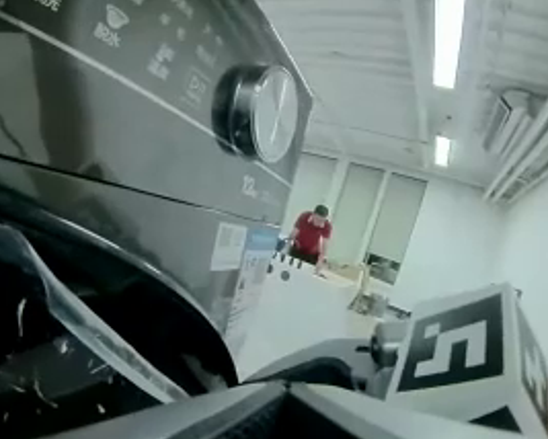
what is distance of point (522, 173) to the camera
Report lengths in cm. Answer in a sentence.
Point (522, 173) is at a depth of 351.1 cm.

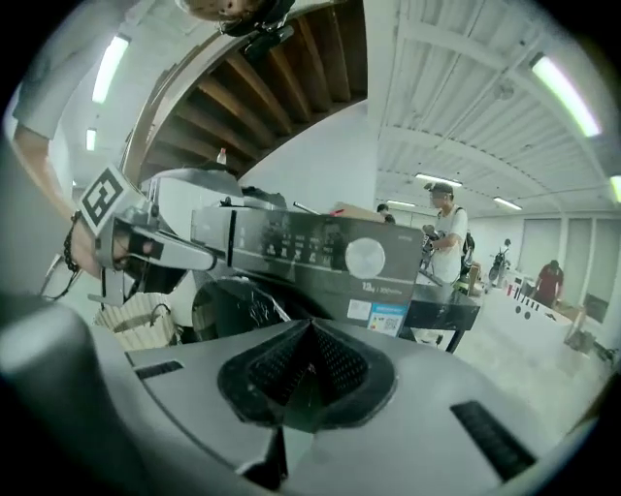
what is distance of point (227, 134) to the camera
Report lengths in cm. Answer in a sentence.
Point (227, 134) is at a depth of 116.8 cm.

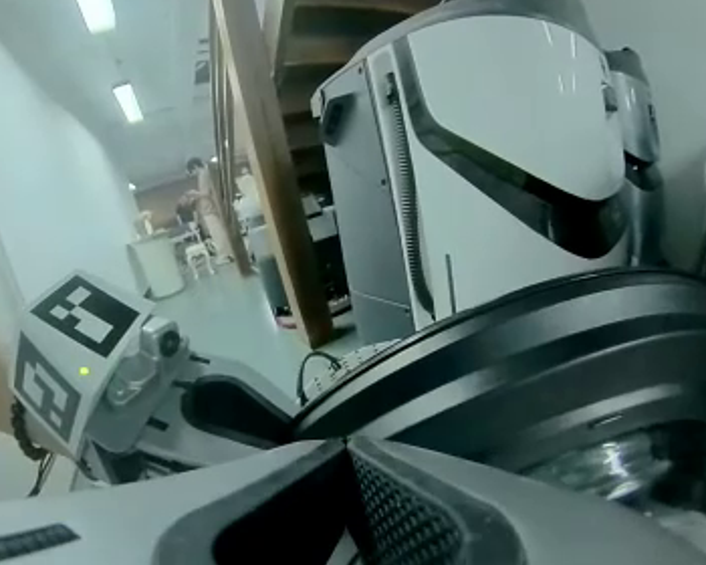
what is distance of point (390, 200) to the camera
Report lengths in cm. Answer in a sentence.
Point (390, 200) is at a depth of 65.0 cm.

